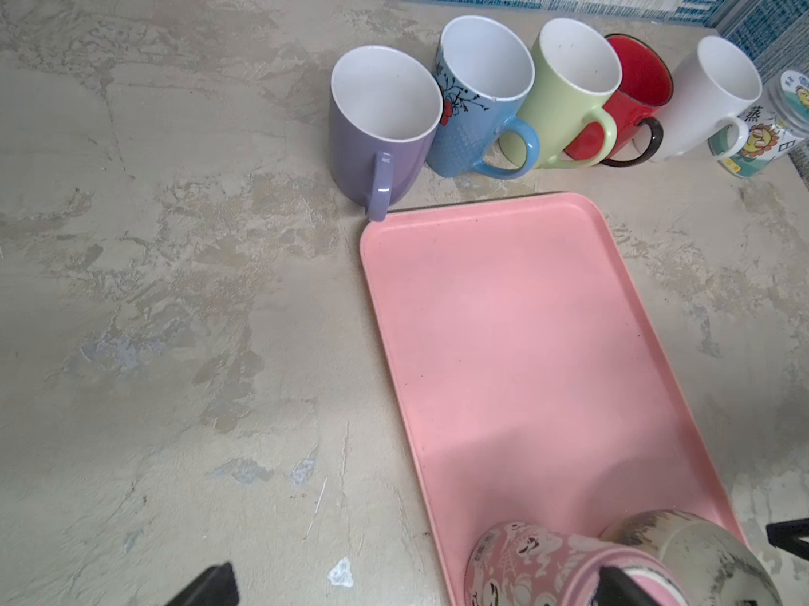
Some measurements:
<question>Direction check: does moving the purple mug located at x=385, y=94 to the pink ghost-print mug located at x=530, y=580 mean going left or right in the image?</question>
<answer>right</answer>
<question>Which horizontal direction should the green mug located at x=576, y=58 be moved so that it is in the centre of the image, not off to one side?</question>
<answer>left</answer>
<question>depth check: moving the green mug located at x=576, y=58 to the pink ghost-print mug located at x=530, y=580, does it go closer to the camera or farther from it?</question>
<answer>closer</answer>
<question>The purple mug located at x=385, y=94 won't move. To reach it, does the pink ghost-print mug located at x=530, y=580 go up or down in the image?</question>
<answer>up</answer>
<question>Toward the pink ghost-print mug located at x=530, y=580, does the green mug located at x=576, y=58 need to move up or down in the image?</question>
<answer>down</answer>
<question>Is the pink ghost-print mug located at x=530, y=580 a place that the purple mug located at x=385, y=94 reaches by moving closer to the camera or farther from the camera?</question>
<answer>closer</answer>
